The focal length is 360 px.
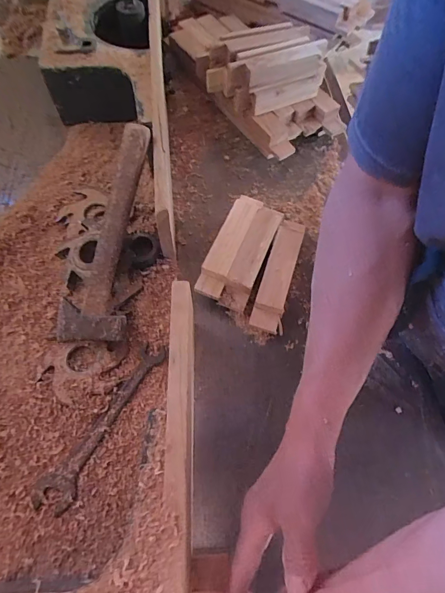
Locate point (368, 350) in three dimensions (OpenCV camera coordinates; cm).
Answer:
(12.9, 4.7, 31.6)

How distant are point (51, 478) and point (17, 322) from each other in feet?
0.69

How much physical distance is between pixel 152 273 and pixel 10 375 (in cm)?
22.7

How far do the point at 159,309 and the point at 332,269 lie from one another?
27.5 cm

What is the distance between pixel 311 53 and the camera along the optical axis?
0.58m

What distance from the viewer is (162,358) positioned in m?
0.48

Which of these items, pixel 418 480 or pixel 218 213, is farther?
pixel 218 213

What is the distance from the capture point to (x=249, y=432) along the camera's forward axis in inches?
17.65

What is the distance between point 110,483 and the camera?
0.41m

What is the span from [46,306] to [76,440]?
0.19 metres

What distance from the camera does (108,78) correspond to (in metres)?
0.58

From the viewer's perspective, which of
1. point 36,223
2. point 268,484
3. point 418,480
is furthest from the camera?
point 36,223

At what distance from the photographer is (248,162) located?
2.117 feet

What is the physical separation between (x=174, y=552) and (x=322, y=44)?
724 mm

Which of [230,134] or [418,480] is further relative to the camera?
[230,134]

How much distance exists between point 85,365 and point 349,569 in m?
0.36

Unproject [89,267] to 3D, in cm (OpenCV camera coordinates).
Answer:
(-18.5, -4.1, 49.9)

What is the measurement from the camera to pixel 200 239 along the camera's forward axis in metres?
0.57

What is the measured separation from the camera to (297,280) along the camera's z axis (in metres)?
0.55

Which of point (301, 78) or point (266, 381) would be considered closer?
point (266, 381)

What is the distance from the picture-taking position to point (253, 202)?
1.810 ft

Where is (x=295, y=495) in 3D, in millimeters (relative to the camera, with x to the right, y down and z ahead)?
(56, 153, 275)

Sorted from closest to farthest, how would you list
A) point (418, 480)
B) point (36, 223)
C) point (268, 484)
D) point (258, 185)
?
point (268, 484) → point (418, 480) → point (36, 223) → point (258, 185)
